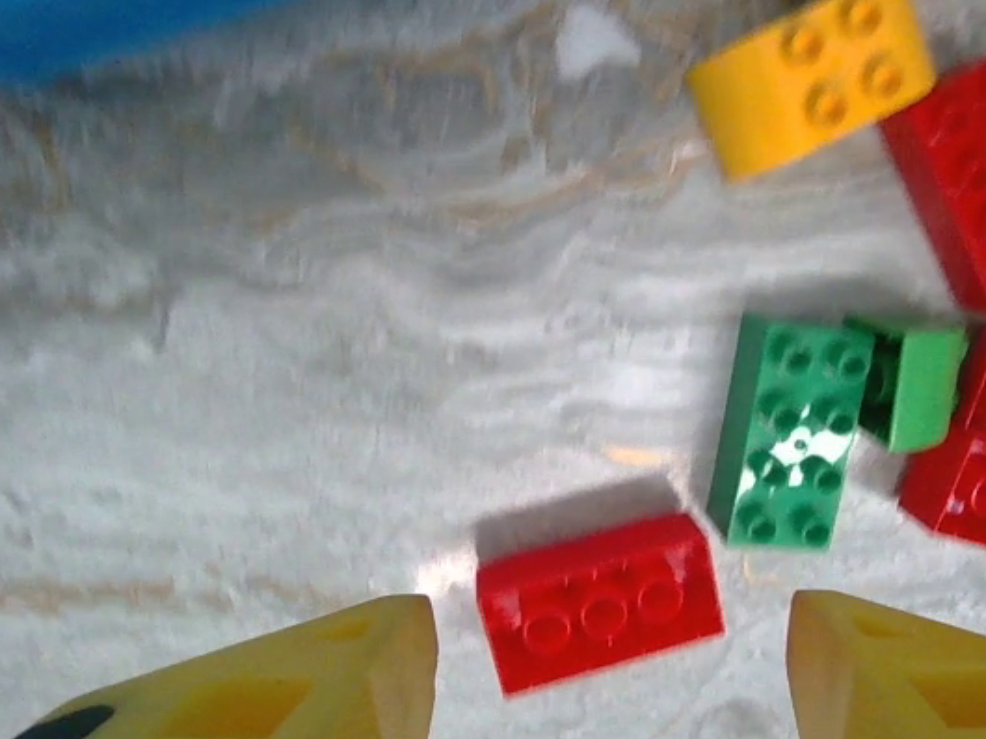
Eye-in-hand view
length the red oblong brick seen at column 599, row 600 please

63 millimeters.

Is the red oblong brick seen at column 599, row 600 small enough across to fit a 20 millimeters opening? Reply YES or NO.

NO.

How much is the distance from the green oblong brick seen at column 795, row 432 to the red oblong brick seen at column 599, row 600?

70 millimeters.

